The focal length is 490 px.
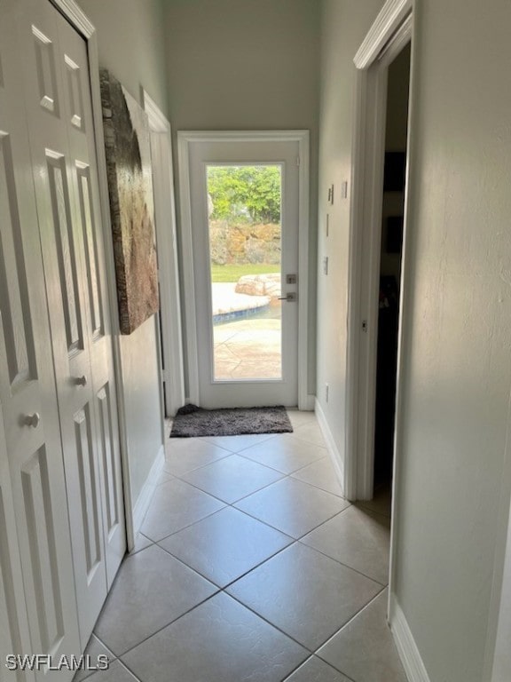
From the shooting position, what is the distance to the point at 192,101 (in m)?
3.44

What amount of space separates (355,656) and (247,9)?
3.70 m

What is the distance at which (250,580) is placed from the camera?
6.74 ft

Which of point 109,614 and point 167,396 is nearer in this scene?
point 109,614

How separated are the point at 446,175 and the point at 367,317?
121 cm

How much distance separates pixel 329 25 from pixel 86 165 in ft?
6.82

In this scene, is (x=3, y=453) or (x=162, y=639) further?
(x=162, y=639)

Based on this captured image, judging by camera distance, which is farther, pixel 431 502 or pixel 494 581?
pixel 431 502

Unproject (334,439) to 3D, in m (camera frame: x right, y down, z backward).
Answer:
(0.49, 0.62, -3.09)

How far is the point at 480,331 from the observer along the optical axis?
3.62 ft

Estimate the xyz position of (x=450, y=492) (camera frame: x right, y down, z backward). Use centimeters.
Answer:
(51, 40, -128)

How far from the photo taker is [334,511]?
8.34ft

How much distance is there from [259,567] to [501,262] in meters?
1.67

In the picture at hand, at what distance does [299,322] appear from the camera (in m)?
3.81

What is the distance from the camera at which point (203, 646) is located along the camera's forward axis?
1729 mm

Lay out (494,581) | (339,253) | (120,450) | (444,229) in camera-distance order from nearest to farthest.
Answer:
1. (494,581)
2. (444,229)
3. (120,450)
4. (339,253)

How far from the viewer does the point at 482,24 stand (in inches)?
41.8

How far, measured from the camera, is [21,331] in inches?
49.0

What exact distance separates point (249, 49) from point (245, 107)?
0.37 metres

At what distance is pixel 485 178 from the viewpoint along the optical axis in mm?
1075

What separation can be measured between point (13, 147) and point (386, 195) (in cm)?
223

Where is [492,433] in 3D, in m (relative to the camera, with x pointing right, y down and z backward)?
(0.50, 0.20, -1.04)

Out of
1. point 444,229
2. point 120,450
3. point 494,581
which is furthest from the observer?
point 120,450
